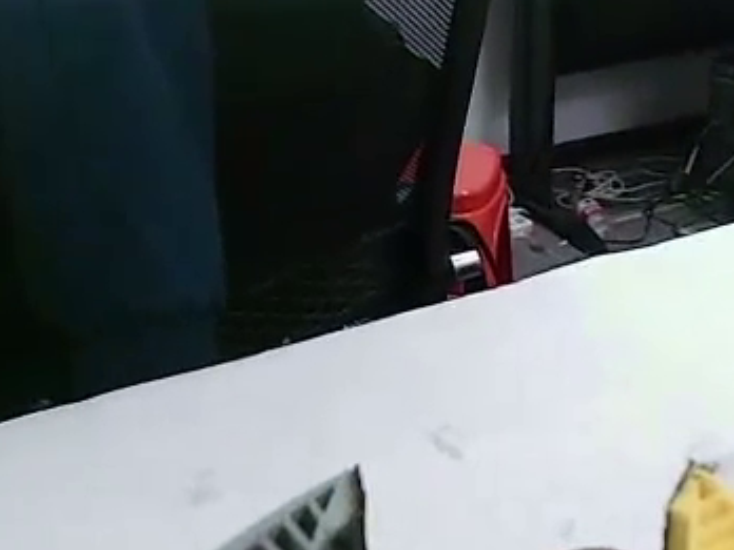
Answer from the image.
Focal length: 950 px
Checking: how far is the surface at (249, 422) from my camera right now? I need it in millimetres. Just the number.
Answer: 512
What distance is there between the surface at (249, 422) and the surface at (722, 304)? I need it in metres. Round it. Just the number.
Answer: 0.31
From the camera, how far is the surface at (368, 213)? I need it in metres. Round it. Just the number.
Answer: 0.89
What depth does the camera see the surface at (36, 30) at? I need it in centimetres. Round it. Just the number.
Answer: 61
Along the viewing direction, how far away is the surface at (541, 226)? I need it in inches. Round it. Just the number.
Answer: 94
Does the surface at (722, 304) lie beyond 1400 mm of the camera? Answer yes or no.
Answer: No.
